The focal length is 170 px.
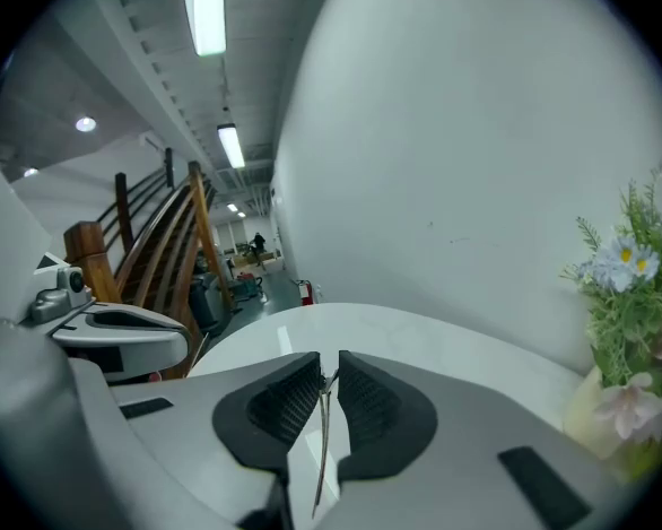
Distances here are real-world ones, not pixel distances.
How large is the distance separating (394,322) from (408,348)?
0.10 m

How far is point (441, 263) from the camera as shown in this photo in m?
0.38

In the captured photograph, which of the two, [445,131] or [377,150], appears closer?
[445,131]

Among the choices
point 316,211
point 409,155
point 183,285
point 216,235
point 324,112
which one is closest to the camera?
point 409,155

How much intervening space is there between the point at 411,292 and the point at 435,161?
14.41 inches

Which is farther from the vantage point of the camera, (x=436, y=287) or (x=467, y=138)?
(x=436, y=287)

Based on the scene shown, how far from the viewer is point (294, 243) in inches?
98.54

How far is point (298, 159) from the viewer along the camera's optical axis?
1.32 meters

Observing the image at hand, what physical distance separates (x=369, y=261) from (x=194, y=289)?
2.02 meters

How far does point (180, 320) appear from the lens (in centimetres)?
125.1

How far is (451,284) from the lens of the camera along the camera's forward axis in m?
0.36

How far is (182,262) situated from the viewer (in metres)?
1.59

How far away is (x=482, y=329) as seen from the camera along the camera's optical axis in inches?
11.30

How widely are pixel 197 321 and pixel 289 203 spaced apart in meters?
1.87

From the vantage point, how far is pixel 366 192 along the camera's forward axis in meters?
0.59

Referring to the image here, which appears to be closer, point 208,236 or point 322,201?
point 322,201

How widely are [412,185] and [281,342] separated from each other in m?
0.52

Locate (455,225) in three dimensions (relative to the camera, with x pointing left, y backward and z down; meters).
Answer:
(-0.269, -0.318, -0.087)

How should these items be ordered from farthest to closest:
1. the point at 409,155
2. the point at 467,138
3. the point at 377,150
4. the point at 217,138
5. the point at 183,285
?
the point at 217,138 → the point at 183,285 → the point at 377,150 → the point at 409,155 → the point at 467,138

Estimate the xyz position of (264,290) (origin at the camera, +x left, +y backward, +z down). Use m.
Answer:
(1.346, -3.331, 0.528)

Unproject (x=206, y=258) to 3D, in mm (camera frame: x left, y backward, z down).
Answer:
(1943, -2322, -114)

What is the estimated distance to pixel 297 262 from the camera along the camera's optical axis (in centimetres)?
263.2

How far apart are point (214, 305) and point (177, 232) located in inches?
38.90
